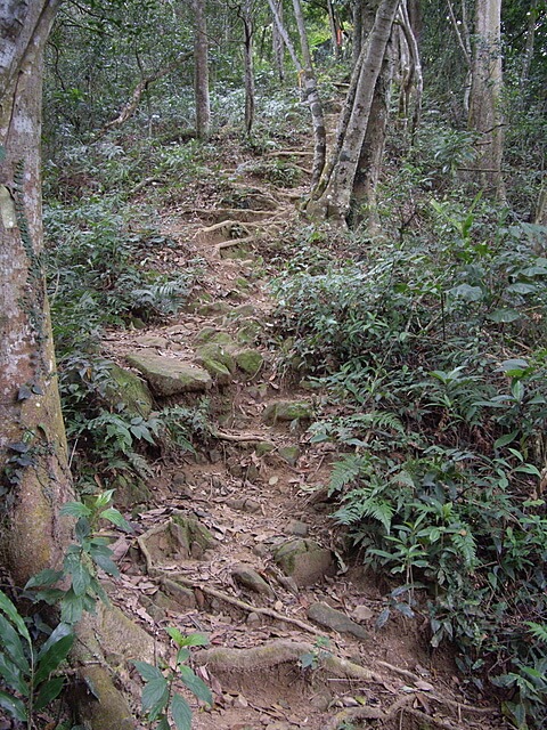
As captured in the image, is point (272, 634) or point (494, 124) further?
point (494, 124)

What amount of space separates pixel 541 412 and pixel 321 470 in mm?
1733

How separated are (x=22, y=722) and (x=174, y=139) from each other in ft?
39.0

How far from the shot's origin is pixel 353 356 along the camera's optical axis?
200 inches

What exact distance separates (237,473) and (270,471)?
0.95ft

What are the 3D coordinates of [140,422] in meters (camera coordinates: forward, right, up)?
(4.12, -1.03, -0.45)

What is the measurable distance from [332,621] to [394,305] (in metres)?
2.80

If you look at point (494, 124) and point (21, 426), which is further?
point (494, 124)

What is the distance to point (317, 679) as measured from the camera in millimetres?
3029

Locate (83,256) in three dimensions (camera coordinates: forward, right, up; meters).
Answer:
(6.46, -2.31, 1.33)

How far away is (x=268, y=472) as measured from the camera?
4.63m

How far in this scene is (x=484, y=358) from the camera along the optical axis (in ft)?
14.2

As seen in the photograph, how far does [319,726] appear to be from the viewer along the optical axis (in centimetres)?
280

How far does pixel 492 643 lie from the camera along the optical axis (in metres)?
3.29

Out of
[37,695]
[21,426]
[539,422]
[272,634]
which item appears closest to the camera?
[37,695]

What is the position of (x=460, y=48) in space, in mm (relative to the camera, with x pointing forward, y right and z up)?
(13711, 4847, 8176)

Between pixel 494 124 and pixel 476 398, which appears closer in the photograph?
pixel 476 398

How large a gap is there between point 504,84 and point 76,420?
11.6m

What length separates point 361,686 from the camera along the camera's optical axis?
3.06 m

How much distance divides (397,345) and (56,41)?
28.3 feet

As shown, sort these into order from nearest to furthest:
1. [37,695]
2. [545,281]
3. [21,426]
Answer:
[37,695] < [21,426] < [545,281]

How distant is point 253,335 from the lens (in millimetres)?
5875

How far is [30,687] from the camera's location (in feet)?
7.14
